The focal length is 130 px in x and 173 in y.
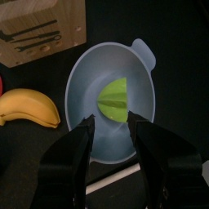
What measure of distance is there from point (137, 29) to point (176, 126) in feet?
0.495

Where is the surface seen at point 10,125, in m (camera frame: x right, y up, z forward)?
(-0.148, -0.025, 0.197)

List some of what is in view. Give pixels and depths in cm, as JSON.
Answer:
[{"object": "pale blue bowl", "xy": [89, 95], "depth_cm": 21.2}]

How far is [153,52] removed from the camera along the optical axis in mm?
238

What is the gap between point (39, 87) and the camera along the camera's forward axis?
0.207 m

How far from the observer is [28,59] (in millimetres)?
199

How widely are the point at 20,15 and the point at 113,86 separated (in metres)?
0.123

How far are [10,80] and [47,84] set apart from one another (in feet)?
0.186

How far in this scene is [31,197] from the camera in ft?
0.636

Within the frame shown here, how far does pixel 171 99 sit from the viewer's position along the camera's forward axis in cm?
23.6

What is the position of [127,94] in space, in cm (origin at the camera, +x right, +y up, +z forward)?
(3.8, 1.2, 21.5)

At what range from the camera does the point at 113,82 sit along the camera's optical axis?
0.615ft

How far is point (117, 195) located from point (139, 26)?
0.228 m

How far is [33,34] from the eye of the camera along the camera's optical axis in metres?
0.156

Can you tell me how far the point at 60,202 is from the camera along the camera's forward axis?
6.4 centimetres

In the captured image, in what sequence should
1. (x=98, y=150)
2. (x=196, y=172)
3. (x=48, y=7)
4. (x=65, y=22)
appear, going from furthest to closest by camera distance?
(x=98, y=150) → (x=65, y=22) → (x=48, y=7) → (x=196, y=172)

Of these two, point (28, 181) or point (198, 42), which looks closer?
point (28, 181)

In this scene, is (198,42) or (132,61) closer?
(132,61)
